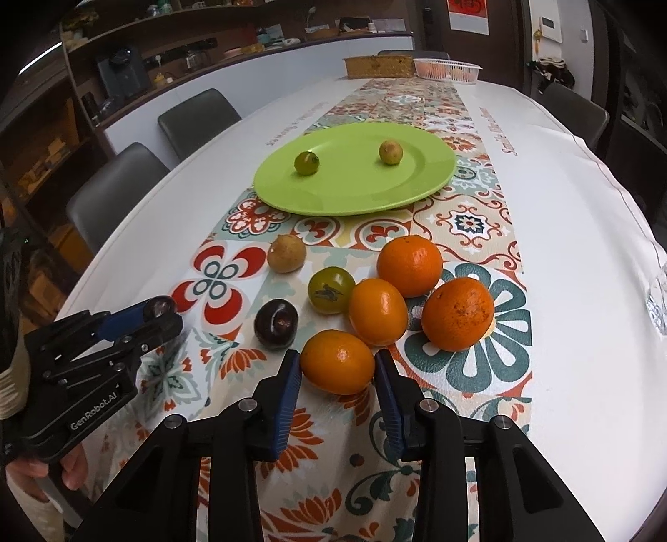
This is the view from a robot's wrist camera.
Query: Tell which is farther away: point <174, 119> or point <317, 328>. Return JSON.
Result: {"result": "point <174, 119>"}
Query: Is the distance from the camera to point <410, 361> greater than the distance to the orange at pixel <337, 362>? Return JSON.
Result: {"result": true}
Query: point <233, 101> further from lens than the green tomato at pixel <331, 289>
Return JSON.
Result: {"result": true}
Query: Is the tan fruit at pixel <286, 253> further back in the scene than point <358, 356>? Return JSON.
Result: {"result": true}
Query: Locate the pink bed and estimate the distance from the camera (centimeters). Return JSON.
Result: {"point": null, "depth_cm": null}
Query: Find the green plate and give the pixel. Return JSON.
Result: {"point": [354, 195]}
